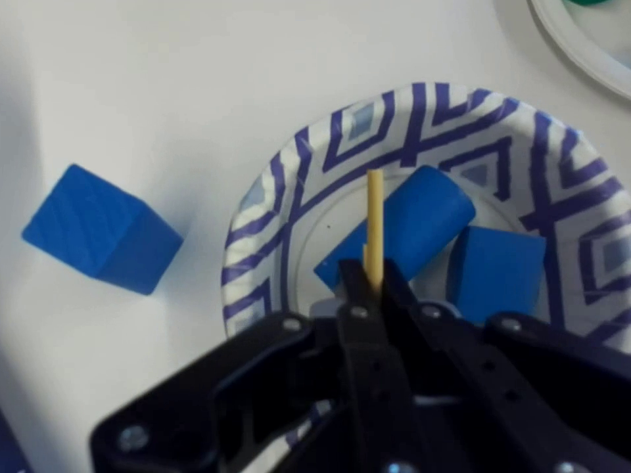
> Under 40 centimeters from the camera, pixel [59, 424]? True or false?
True
> What's the as-the-crow-flies distance from pixel [620, 200] to pixel [532, 275]?
Around 3.7 centimeters
> Work out how far pixel [492, 79] is from the camera's viewpoint.
Around 23.2 centimeters
> Tell me how far into the scene pixel [532, 275] sits, measured from the camera.
Around 18.2 centimeters
